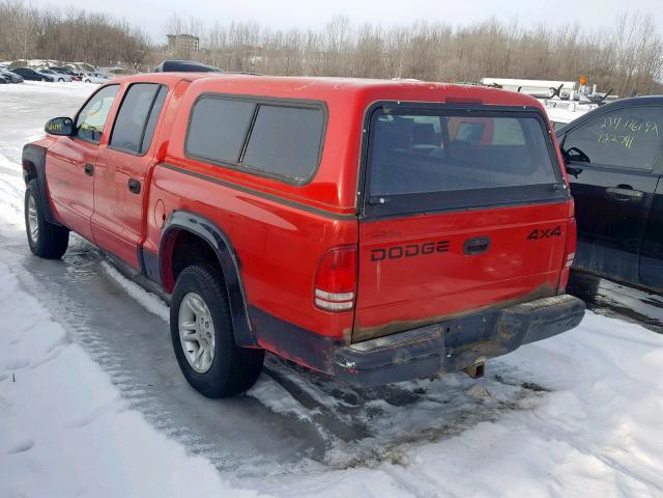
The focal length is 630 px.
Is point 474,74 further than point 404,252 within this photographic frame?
Yes

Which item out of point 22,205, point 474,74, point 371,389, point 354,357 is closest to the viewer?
point 354,357

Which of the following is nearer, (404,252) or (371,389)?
(404,252)

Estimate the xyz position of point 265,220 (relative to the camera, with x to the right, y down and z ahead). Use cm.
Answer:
(-32, -14, 305)

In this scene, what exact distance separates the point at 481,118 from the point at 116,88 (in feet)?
10.1

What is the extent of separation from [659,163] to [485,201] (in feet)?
8.31

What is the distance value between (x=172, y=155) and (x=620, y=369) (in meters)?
3.22

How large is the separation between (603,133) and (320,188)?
3.62 meters

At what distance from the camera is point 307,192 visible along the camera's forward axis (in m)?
2.90

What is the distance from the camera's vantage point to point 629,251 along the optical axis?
16.5ft

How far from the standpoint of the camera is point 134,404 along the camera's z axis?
3.58 metres

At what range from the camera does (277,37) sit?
65.3 m

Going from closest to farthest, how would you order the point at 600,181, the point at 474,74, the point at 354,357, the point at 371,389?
the point at 354,357
the point at 371,389
the point at 600,181
the point at 474,74

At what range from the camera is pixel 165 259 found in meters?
3.96

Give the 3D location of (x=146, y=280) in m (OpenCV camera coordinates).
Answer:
(-1.68, 0.29, 5.69)

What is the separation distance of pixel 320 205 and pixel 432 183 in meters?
0.60

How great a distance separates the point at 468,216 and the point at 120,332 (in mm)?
2788

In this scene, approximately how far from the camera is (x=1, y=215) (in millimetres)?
7746

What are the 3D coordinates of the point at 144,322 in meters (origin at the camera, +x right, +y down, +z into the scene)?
(-1.43, 0.56, 4.80)

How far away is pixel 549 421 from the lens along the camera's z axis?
138 inches

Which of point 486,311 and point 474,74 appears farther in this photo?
point 474,74

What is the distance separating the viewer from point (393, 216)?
281cm

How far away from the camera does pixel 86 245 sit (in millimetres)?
6754
